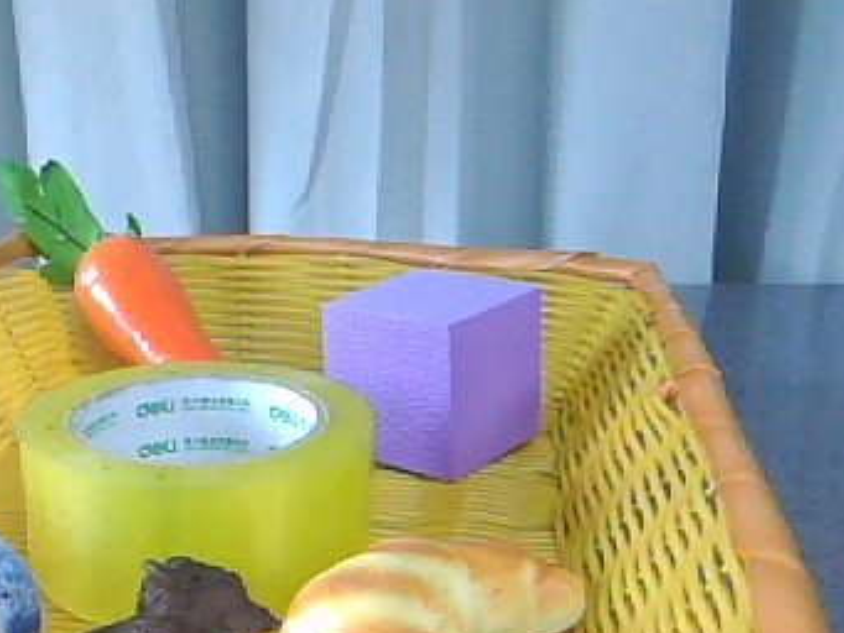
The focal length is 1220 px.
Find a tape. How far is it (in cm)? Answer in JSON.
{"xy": [196, 488], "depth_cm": 32.6}
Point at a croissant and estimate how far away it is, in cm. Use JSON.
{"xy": [414, 631], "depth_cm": 29.3}
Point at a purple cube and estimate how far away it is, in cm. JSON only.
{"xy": [436, 369], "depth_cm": 43.0}
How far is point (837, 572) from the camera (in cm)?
40.0
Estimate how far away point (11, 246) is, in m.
0.520
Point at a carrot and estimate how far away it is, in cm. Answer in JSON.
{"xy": [129, 283], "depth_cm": 50.4}
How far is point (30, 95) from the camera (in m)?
0.723
